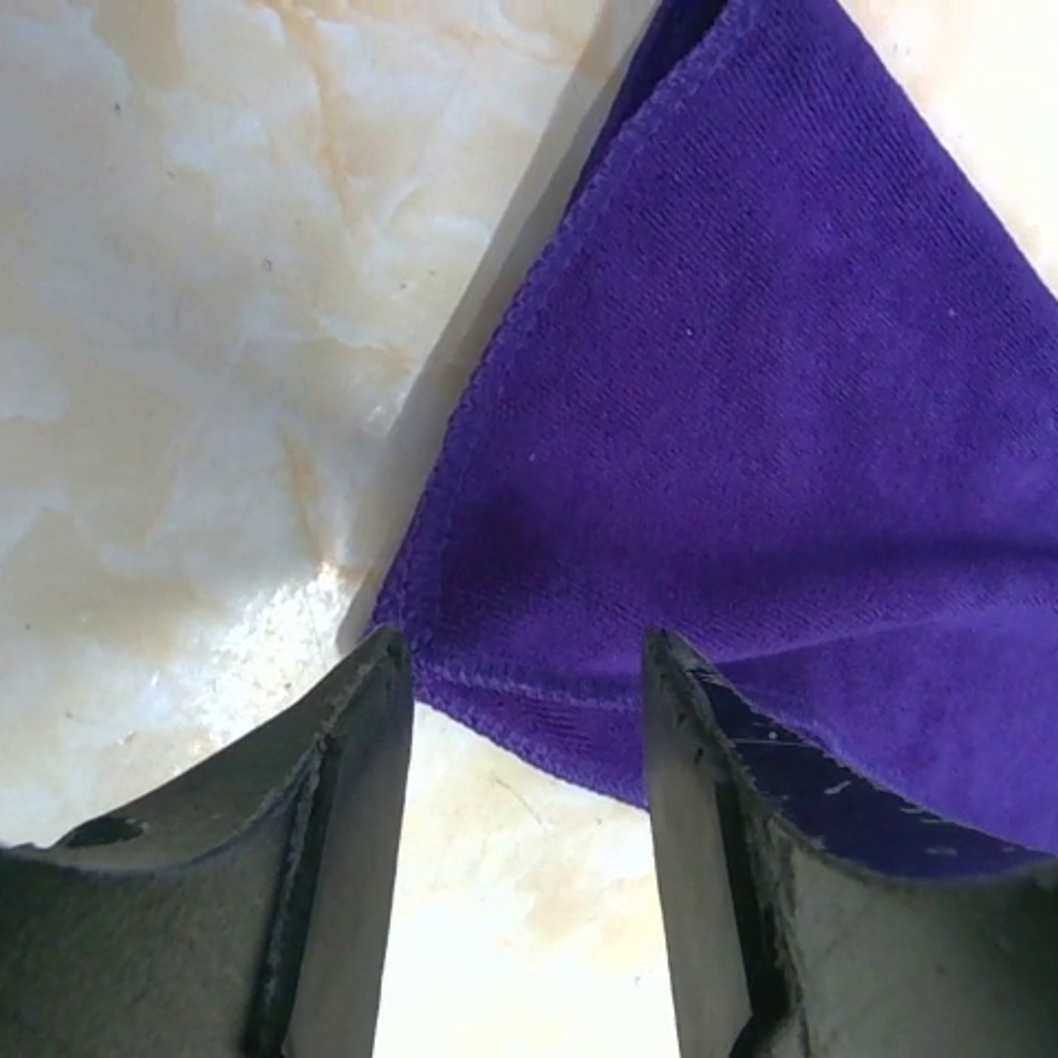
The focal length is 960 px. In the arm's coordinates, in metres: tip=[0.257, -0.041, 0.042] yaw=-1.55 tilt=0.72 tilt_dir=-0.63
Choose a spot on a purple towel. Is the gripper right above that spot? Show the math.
Purple towel: at (803, 452)
Going straight down, the gripper lands at: (453, 594)
Error right in the picture ≈ 0.080 m
Error up in the picture ≈ 0.017 m
Picture right, in the arm's axes = (cos(yaw), sin(yaw)) = (cos(-1.55), sin(-1.55)) = (0.021, -1.000)
Picture up, in the arm's axes = (-sin(yaw), cos(yaw)) = (1.000, 0.021)
Move = error right × picture right + error up × picture up = 0.080 × (0.021, -1.000) + 0.017 × (1.000, 0.021) = (0.019, -0.080) m
New position = tip + move = (0.257, -0.041) + (0.019, -0.080) = (0.276, -0.121) m
Distance to move = √(0.019² + (-0.080)²) = 0.082 m
Lined up (within 0.02 m)? 0.082 ≥ 0.02, so no
